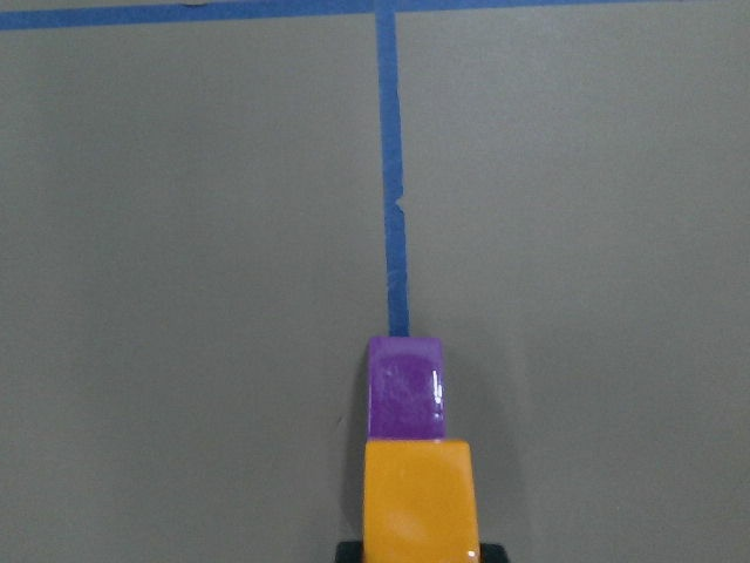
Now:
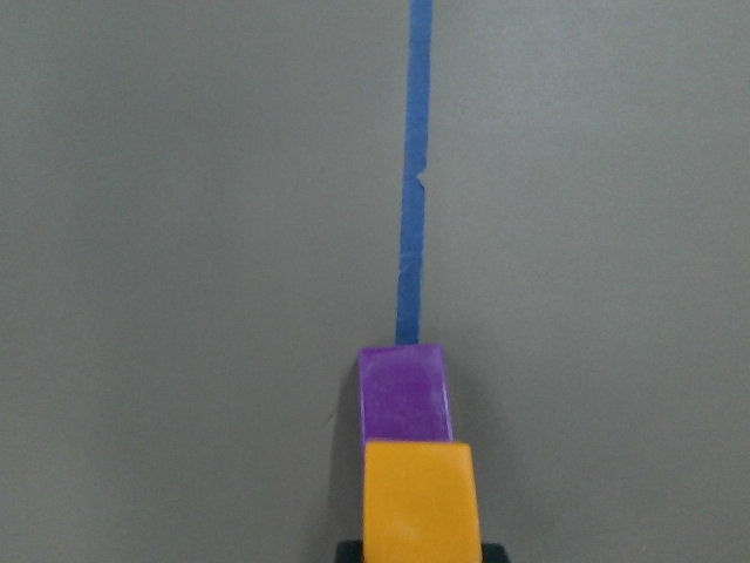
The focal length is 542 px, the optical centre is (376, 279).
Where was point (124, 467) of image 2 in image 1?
[166, 479]
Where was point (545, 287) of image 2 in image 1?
[516, 291]
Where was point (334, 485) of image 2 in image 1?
[347, 477]
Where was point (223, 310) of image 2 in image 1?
[237, 335]
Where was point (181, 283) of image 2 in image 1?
[198, 315]
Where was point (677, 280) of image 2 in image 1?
[631, 274]
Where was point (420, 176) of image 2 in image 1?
[398, 202]
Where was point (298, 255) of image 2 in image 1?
[298, 281]
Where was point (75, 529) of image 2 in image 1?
[129, 535]
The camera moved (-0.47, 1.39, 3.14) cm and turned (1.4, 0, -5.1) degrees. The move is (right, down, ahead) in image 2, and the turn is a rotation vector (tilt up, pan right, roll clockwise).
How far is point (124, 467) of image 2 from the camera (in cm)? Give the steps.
Match in image 1: (166, 479)
Lens distortion: small
Without the rotation = (166, 479) rotated by (-1.4, 0, 5.1) degrees = (146, 474)
Shift in x = 146 − 124 = 22 px
Pixels from centre = 146 − 376 = -230 px
Depth = (focal length × move right − pixels from centre × move ahead) ÷ shift = (542 × (-0.47) − (-230) × 3.14) ÷ 22 = (-254.74 − (-722.2)) ÷ 22 = 467.46 ÷ 22 = 21.2 cm
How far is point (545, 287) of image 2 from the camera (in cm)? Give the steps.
Match in image 1: (516, 291)
Lens distortion: small
Without the rotation = (516, 291) rotated by (-1.4, 0, 5.1) degrees = (514, 317)
Shift in x = 514 − 545 = -31 px
Pixels from centre = 514 − 376 = 138 px
Depth = (focal length × move right − pixels from centre × move ahead) ÷ shift = (542 × (-0.47) − 138 × 3.14) ÷ (-31) = (-254.74 − 433.32) ÷ (-31) = -688.06 ÷ (-31) = 22.2 cm
